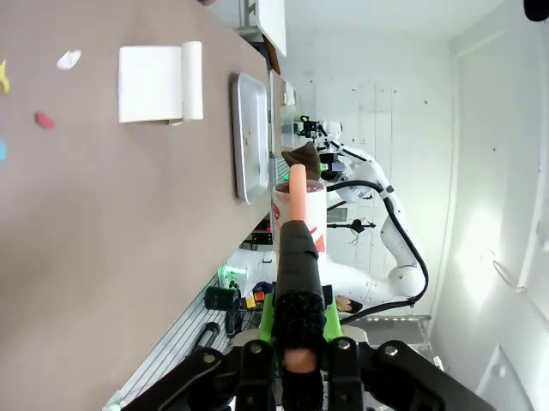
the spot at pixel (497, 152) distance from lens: 245 cm
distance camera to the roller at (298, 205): 21 cm
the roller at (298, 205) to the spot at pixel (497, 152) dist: 315 cm
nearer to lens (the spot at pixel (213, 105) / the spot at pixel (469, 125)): The spot at pixel (213, 105)
